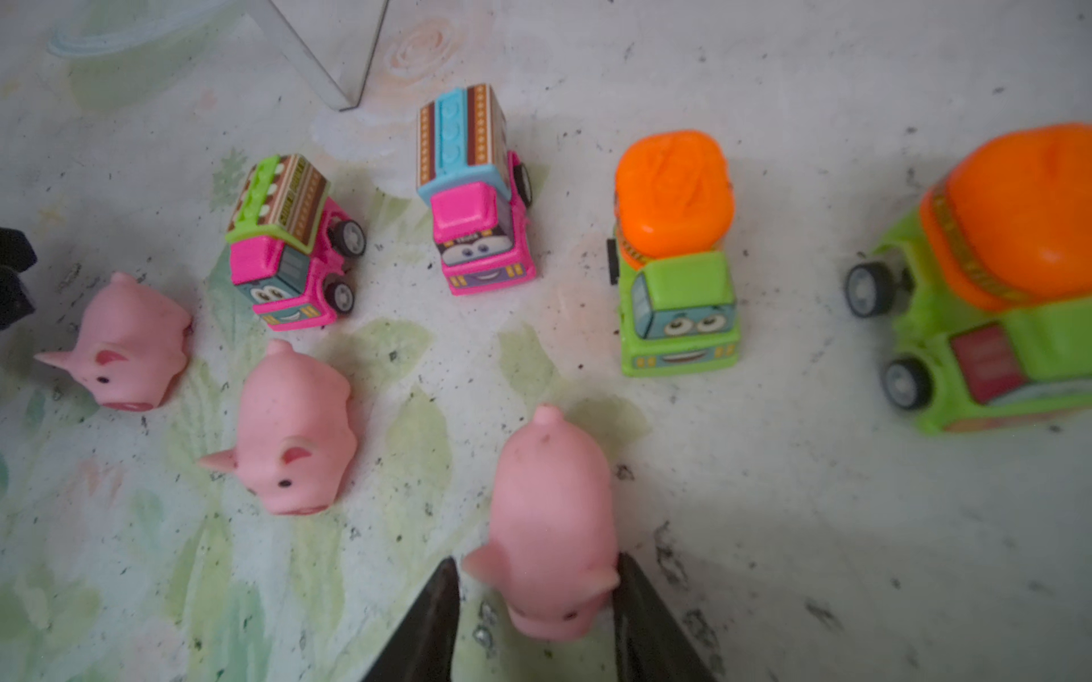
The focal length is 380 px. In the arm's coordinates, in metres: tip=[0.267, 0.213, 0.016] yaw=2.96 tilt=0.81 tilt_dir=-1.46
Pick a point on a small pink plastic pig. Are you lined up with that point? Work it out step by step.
Small pink plastic pig: pixel (547, 557)
Spot straight below the gripper: (531, 578)
Gap right in the picture ~ 0.008 m
Gap up in the picture ~ 0.007 m
Picture right, in the arm's axes = (cos(yaw), sin(yaw)) = (cos(2.96), sin(2.96)) = (-0.984, 0.181)
Picture up, in the arm's axes = (-sin(yaw), cos(yaw)) = (-0.181, -0.984)
Move = gap right * picture right + gap up * picture up = 0.008 * (-0.984, 0.181) + 0.007 * (-0.181, -0.984) = (-0.009, -0.005) m
New position = tip + move = (0.267, 0.213) + (-0.009, -0.005) = (0.258, 0.208) m
Distance to move = sqrt((-0.009)**2 + (-0.005)**2) = 0.010 m
Lined up (within 0.02 m)? 0.010 < 0.02, so yes
